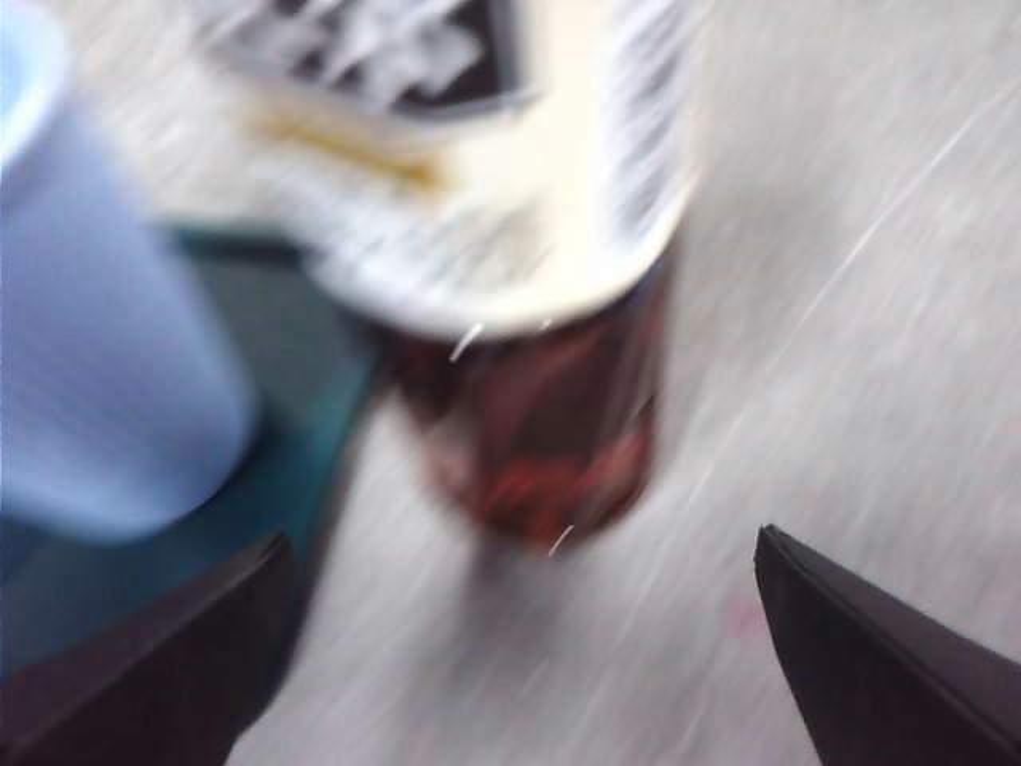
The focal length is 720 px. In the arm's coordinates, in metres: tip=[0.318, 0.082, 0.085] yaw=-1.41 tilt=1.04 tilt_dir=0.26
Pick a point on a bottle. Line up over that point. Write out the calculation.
Bottle: at (535, 415)
Spot straight below the gripper: (563, 659)
Offset right in the image: about 0.003 m
Offset up in the image: about 0.021 m
Image right, in the arm's axes = (cos(yaw), sin(yaw)) = (cos(-1.41), sin(-1.41)) = (0.160, -0.987)
Image up, in the arm's axes = (-sin(yaw), cos(yaw)) = (0.987, 0.160)
Move = offset right * image right + offset up * image up = 0.003 * (0.160, -0.987) + 0.021 * (0.987, 0.160) = (0.021, 0.000) m
Goal = tip + move = (0.318, 0.082) + (0.021, 0.000) = (0.339, 0.082) m
Distance to move = sqrt(0.021^2 + 0.000^2) = 0.021 m
Lined up before the move (within 0.02 m)? 0.021 >= 0.02, so no
